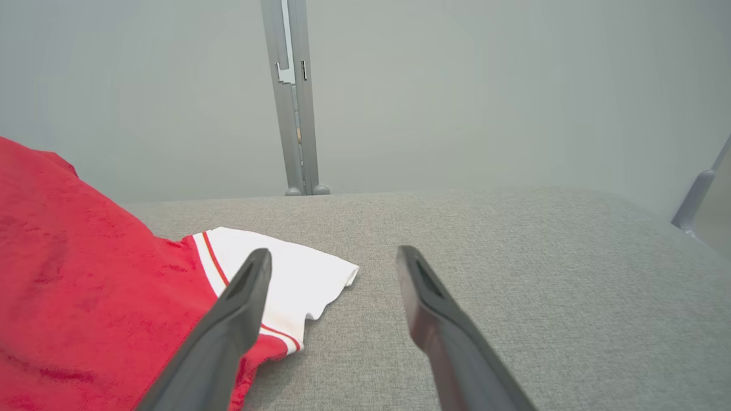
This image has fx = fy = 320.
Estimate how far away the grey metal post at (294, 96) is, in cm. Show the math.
Actual size ≈ 7.6 cm
Edge pixels: (275, 99), (312, 95)
Size in pixels = √((312 - 275)² + (99 - 95)²) = 37 px
Distance from the camera = focal length · actual size / size in pixels = 320 · 7.6 / 37 = 65.7 cm
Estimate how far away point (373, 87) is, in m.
0.632
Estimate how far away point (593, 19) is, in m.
0.553
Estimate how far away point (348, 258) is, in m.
0.295
